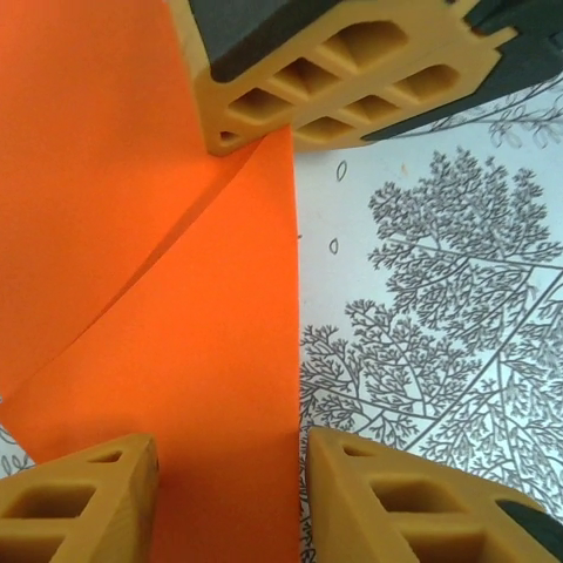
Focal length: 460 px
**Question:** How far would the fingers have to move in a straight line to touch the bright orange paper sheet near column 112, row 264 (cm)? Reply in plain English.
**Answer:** The separation between the fingertips and the bright orange paper sheet near column 112, row 264 measures 5.3 cm.

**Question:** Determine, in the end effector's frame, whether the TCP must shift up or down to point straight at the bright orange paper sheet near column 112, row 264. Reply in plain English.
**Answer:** For pointing at the bright orange paper sheet near column 112, row 264, the required vertical shift in the tool frame is up.

